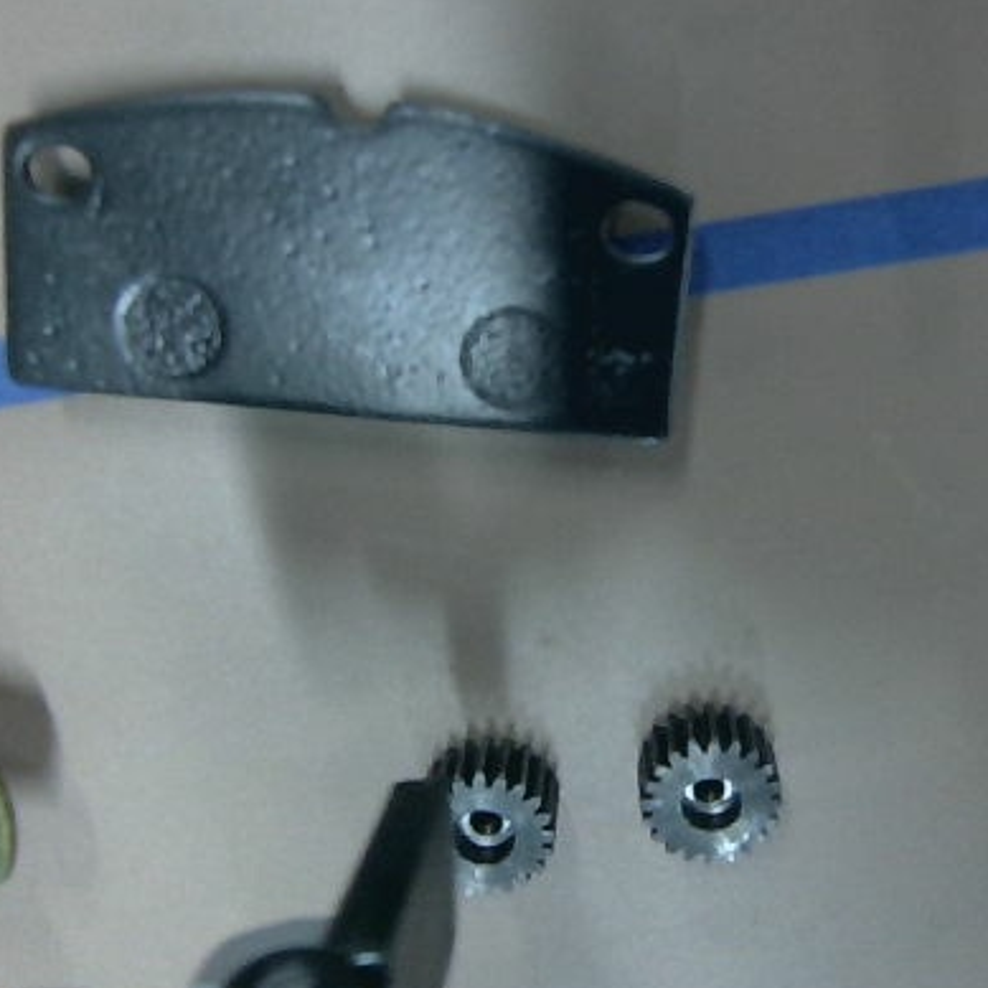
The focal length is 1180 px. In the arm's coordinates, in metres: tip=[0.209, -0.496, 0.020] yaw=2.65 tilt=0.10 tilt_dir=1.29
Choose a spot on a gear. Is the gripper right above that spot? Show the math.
Gear: pixel (709, 770)
Spot straight below the gripper: (717, 739)
Offset right in the image ~ -0.002 m
Offset up in the image ~ -0.005 m
Image right, in the arm's axes = (cos(yaw), sin(yaw)) = (cos(2.65), sin(2.65)) = (-0.882, 0.472)
Image up, in the arm's axes = (-sin(yaw), cos(yaw)) = (-0.472, -0.882)
Move = offset right * image right + offset up * image up = -0.002 * (-0.882, 0.472) + (-0.005) * (-0.472, -0.882) = (0.004, 0.003) m
New position = tip + move = (0.209, -0.496) + (0.004, 0.003) = (0.213, -0.493) m
Length of the move = sqrt(0.004**2 + 0.003**2) = 0.005 m
Lined up (within 0.02 m)? 0.005 < 0.02, so yes
